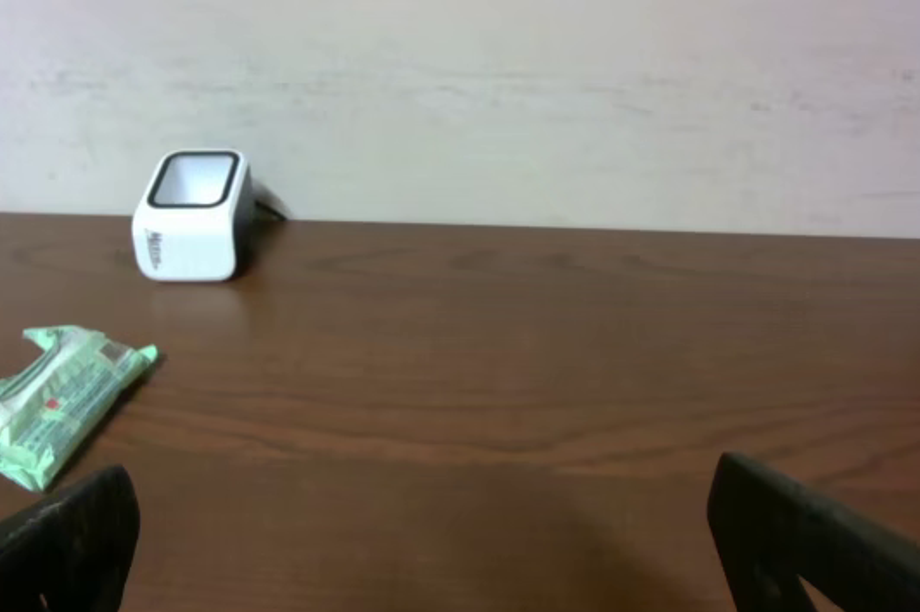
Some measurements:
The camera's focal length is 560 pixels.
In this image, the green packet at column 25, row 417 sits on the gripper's left.
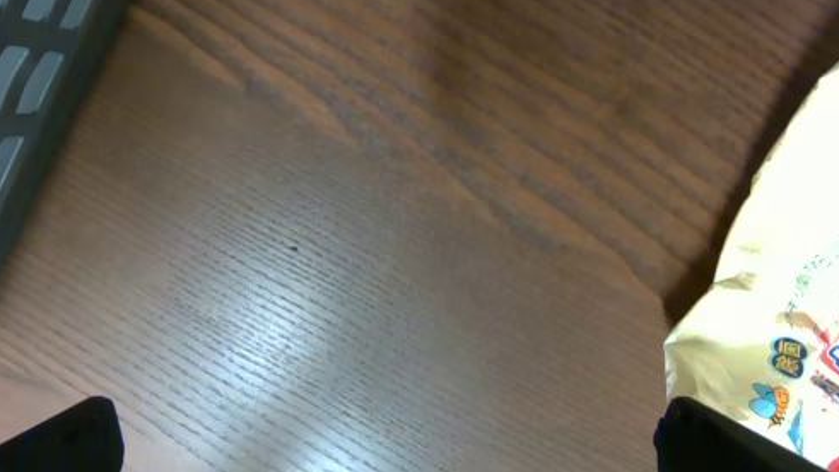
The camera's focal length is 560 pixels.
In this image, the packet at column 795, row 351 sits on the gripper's right.
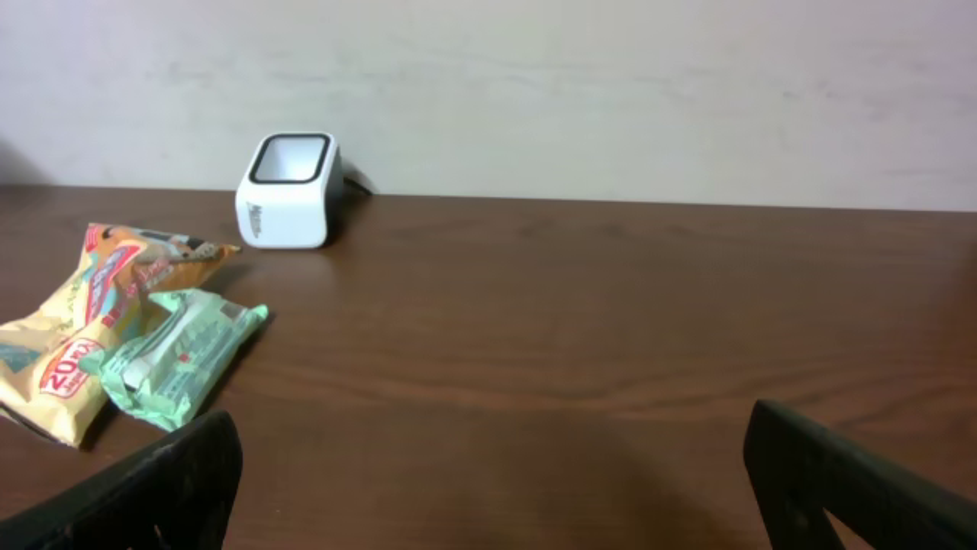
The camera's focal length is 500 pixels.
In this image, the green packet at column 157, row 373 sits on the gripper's left.
